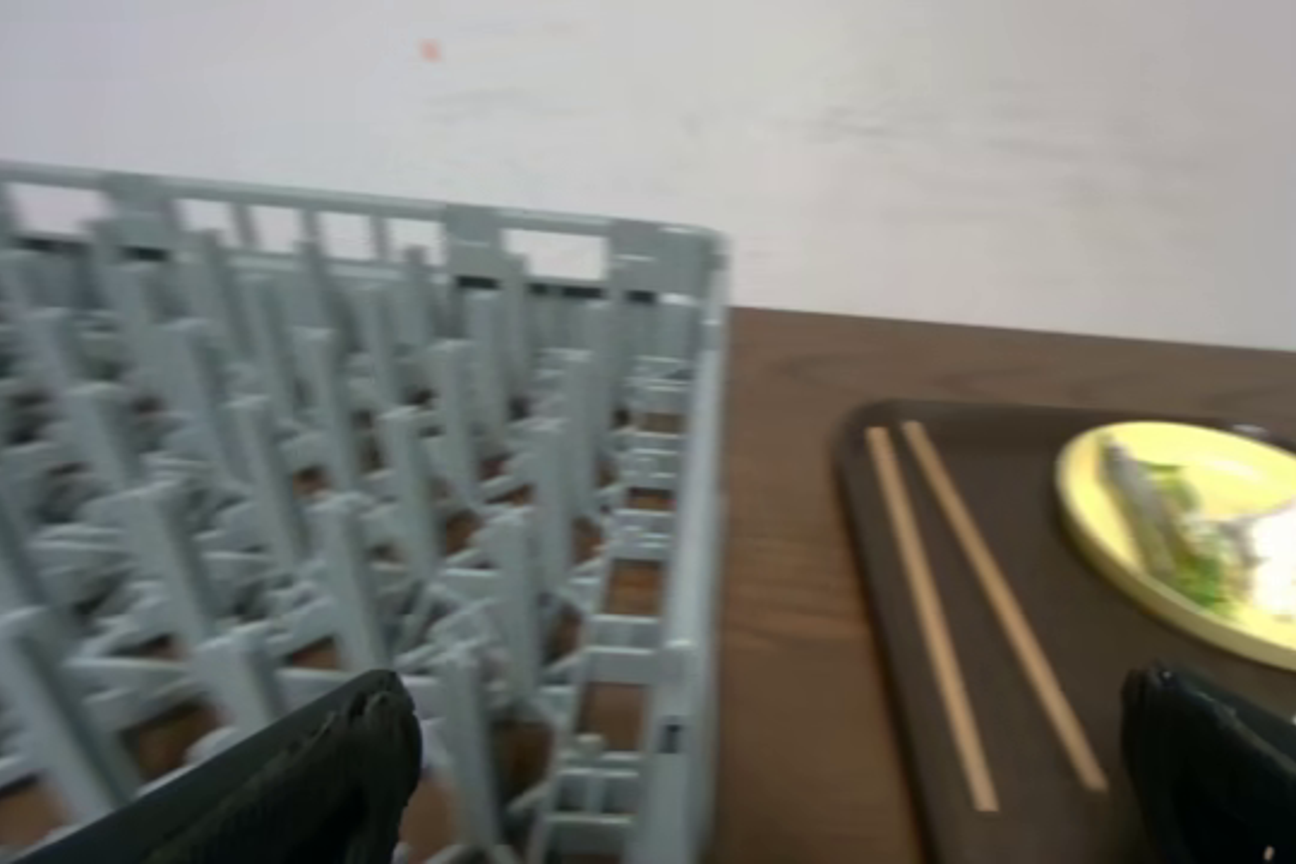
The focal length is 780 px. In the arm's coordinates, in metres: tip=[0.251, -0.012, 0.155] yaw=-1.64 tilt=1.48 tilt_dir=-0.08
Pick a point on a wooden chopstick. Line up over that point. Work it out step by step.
Wooden chopstick: pixel (990, 577)
Where the gripper would land: below the image
Gap right in the image: about 0.127 m
Gap up in the image: about 0.212 m
Image right, in the arm's axes = (cos(yaw), sin(yaw)) = (cos(-1.64), sin(-1.64)) = (-0.069, -0.998)
Image up, in the arm's axes = (-sin(yaw), cos(yaw)) = (0.998, -0.069)
Move = gap right * image right + gap up * image up = 0.127 * (-0.069, -0.998) + 0.212 * (0.998, -0.069) = (0.203, -0.141) m
Goal = tip + move = (0.251, -0.012) + (0.203, -0.141) = (0.454, -0.153) m
Length of the move = sqrt(0.203^2 + (-0.141)^2) = 0.247 m
Lined up before moving (within 0.02 m)? 0.247 >= 0.02, so no
